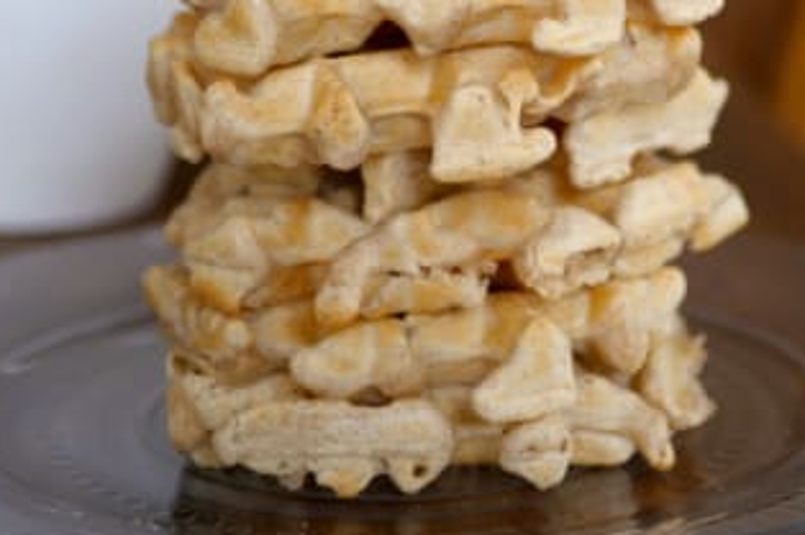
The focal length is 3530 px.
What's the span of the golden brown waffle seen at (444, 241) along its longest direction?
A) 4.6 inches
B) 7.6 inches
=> A)
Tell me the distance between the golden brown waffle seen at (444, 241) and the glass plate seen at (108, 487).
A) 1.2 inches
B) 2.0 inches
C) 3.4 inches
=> C)
